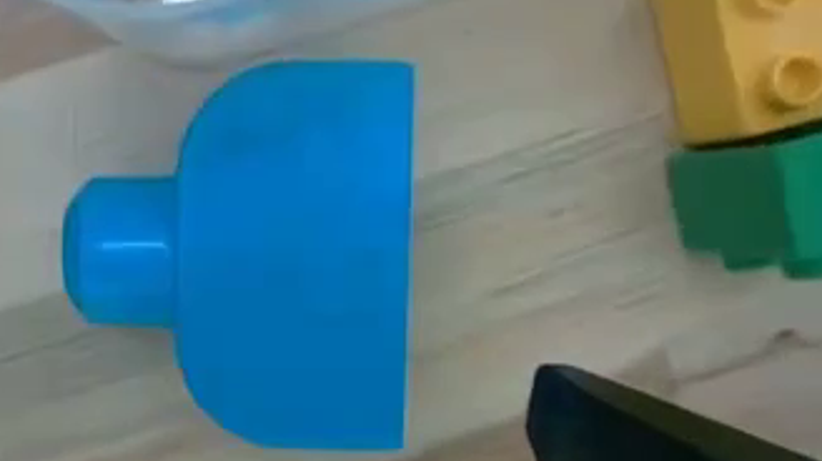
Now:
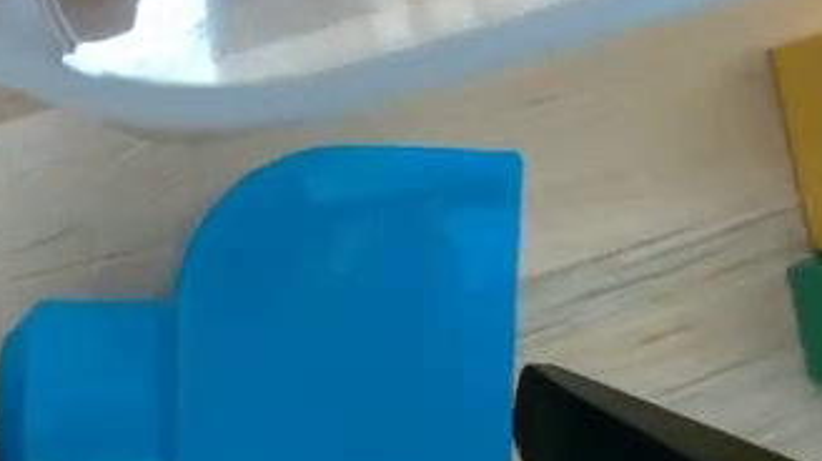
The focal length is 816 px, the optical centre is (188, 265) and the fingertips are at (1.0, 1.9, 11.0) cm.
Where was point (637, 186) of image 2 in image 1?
[547, 98]
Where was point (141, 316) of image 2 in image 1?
[158, 188]
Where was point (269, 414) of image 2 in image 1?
[239, 242]
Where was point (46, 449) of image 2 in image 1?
[96, 276]
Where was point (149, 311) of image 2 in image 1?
[162, 184]
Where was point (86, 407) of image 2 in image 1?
[121, 239]
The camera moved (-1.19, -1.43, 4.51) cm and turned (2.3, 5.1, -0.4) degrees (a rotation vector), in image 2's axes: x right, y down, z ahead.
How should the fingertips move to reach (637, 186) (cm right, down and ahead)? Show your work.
Same point in image 1: (547, 98)
Lens distortion: small
Corrected for the turn = (547, 98) rotated by (-2.3, -5.1, 0.4) degrees = (462, 139)
Disparity in x = 462 − 637 = -175 px
Pixels from centre = 462 − 188 = 274 px
Depth = (focal length × move right − pixels from centre × move ahead) / disparity = (816 × (-1.19) − 274 × 4.51) / (-175) = (-971.04 − 1235.74) / (-175) = -2206.78 / (-175) = 12.6 cm
Right of the camera = (x − centre x) × depth / focal length = (637 − 188) × 12.6 / 816 = 6.9 cm
Down from the camera = (y − centre y) × depth / focal length = (186 − 265) × 12.6 / 816 = -1.2 cm
From the fingertips = (right, down, depth) − fingertips = (6.9, -1.2, 12.6) − (1.0, 1.9, 11.0) = (5.9, -3.1, 1.6) cm
Between the fingers? no
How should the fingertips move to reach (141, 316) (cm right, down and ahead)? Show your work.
Same point in image 1: (158, 188)
Lens distortion: small
Corrected for the turn = (158, 188) rotated by (-2.3, -5.1, 0.4) degrees = (85, 220)
Disparity in y = 220 − 316 = -96 px
Pixels from centre = 220 − 265 = -45 px
Depth = (focal length × move down − pixels from centre × move ahead) / disparity = (816 × (-1.43) − (-45) × 4.51) / (-96) = (-1166.88 − (-202.95)) / (-96) = -963.93 / (-96) = 10.0 cm
Right of the camera = (x − centre x) × depth / focal length = (141 − 188) × 10.0 / 816 = -0.6 cm
Down from the camera = (y − centre y) × depth / focal length = (316 − 265) × 10.0 / 816 = 0.6 cm
From the fingertips = (right, down, depth) − fingertips = (-0.6, 0.6, 10.0) − (1.0, 1.9, 11.0) = (-1.6, -1.3, -1.0) cm
Between the fingers? maybe
